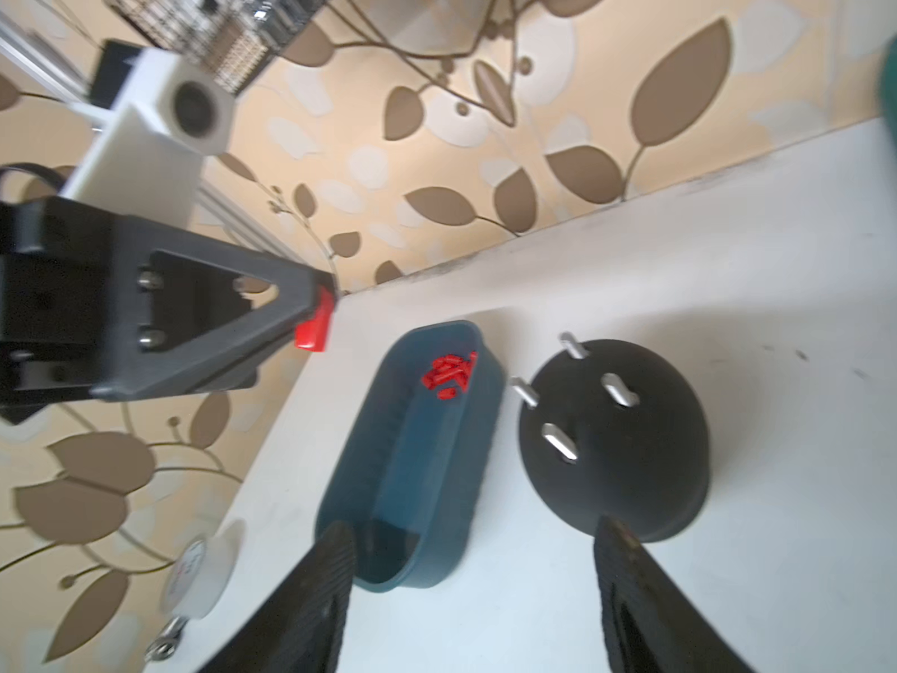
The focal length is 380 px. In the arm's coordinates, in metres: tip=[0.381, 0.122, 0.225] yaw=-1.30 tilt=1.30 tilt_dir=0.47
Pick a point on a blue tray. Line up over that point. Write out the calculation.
Blue tray: pixel (405, 482)
Going straight down, the gripper lands at: (689, 649)
Offset right in the image ≈ -0.243 m
Offset up in the image ≈ 0.152 m
Image right, in the arm's axes = (cos(yaw), sin(yaw)) = (cos(-1.30), sin(-1.30)) = (0.267, -0.964)
Image up, in the arm's axes = (-sin(yaw), cos(yaw)) = (0.964, 0.267)
Move = offset right × image right + offset up × image up = -0.243 × (0.267, -0.964) + 0.152 × (0.964, 0.267) = (0.082, 0.275) m
Target = tip + move = (0.381, 0.122) + (0.082, 0.275) = (0.463, 0.397) m
Distance to move = √(0.082² + 0.275²) = 0.287 m
Already lined up (within 0.02 m)? 0.287 ≥ 0.02, so no
